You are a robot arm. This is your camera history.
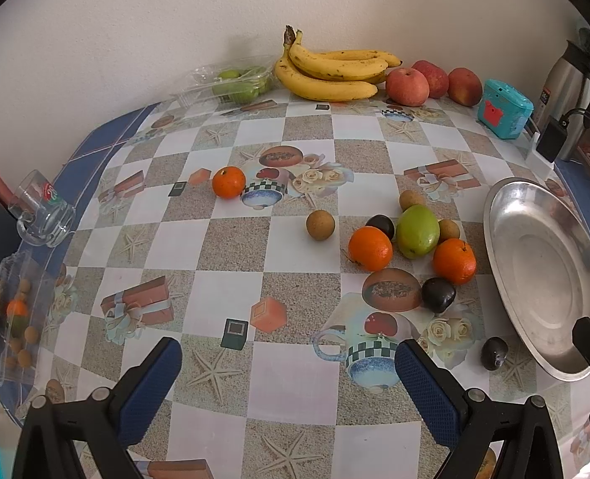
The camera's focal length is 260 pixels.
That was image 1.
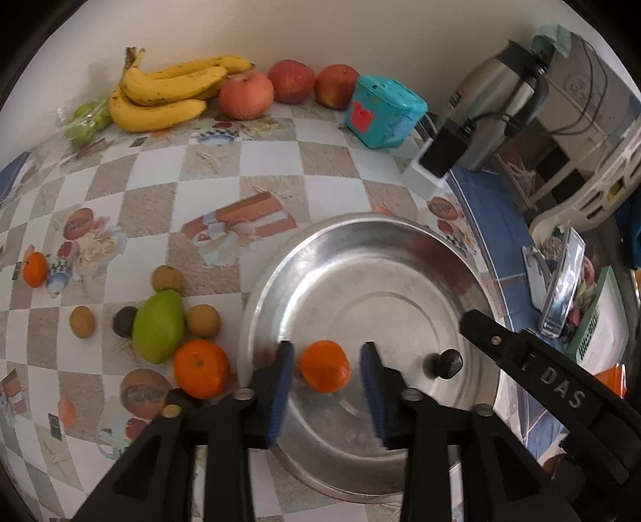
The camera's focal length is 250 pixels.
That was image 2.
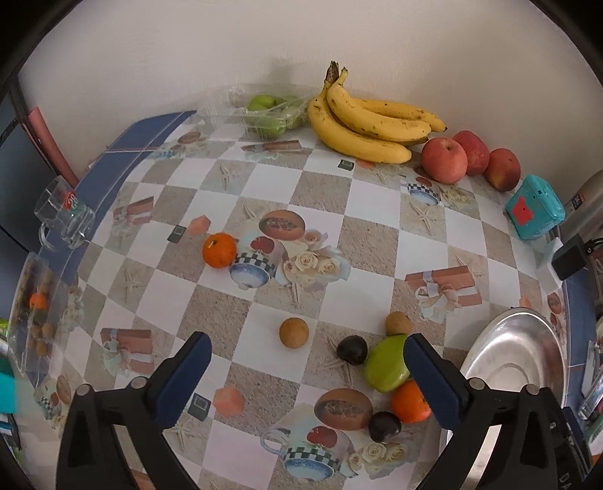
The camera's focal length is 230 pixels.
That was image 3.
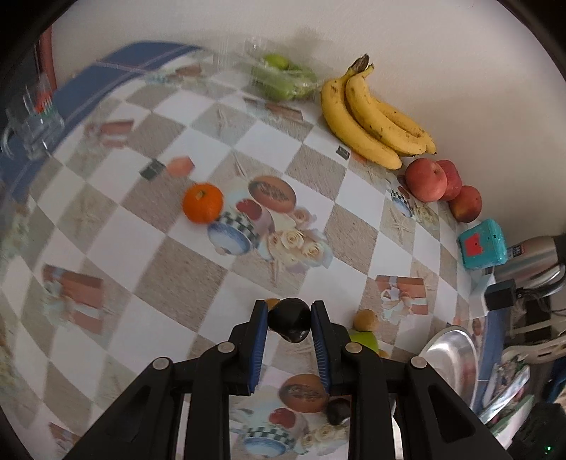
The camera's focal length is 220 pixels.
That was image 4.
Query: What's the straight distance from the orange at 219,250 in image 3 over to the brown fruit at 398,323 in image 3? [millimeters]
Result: They're about 180 millimetres apart.
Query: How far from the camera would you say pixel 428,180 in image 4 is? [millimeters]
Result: The depth is 269 millimetres.
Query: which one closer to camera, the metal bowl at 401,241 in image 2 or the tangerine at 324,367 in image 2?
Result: The closer one is the tangerine.
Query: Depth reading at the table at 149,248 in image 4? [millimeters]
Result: Close to 166 millimetres.
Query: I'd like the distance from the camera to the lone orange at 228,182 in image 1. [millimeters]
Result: Estimated at 255 millimetres.
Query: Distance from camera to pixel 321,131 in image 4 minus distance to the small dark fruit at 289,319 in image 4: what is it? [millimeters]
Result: It's 167 millimetres farther away.
